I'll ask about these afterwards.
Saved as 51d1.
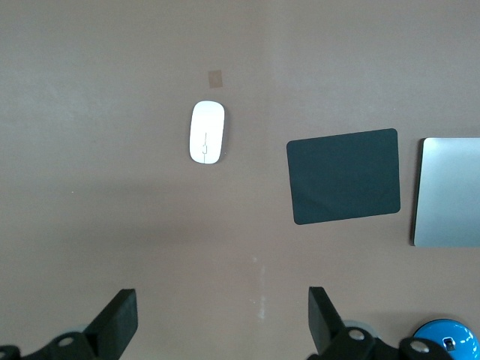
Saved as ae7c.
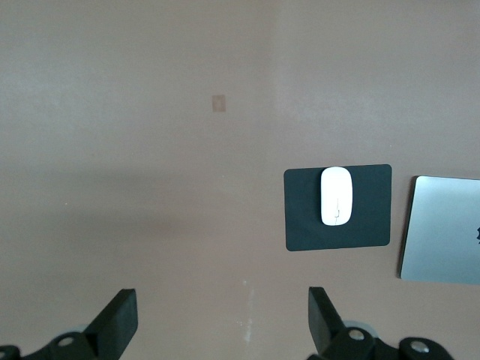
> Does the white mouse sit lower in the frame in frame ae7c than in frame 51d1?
yes
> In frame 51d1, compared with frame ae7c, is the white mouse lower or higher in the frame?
higher
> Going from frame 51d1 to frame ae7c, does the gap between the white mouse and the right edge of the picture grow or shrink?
shrink
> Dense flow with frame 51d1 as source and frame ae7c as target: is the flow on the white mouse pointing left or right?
right
